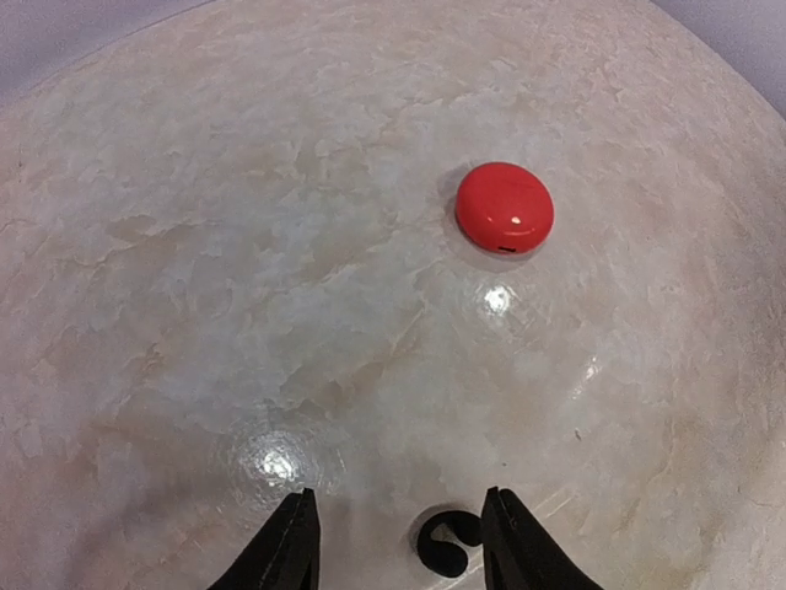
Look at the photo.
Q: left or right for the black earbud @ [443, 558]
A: right
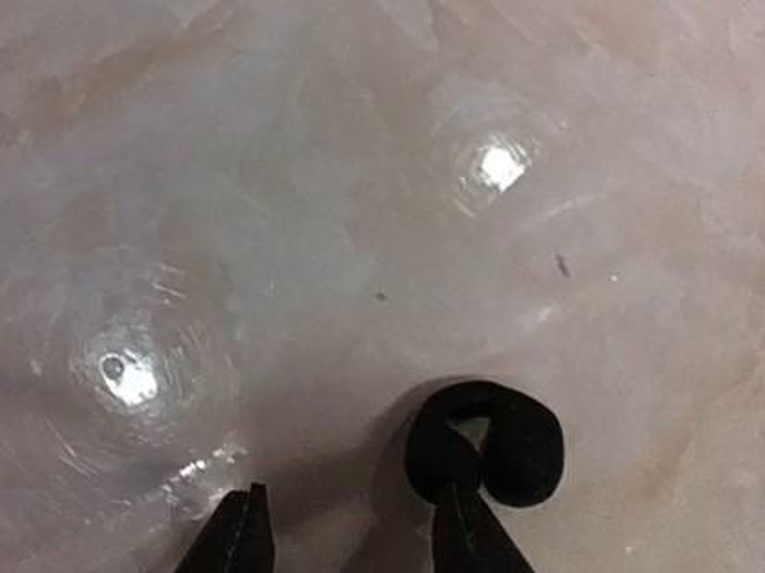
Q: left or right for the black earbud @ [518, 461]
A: right
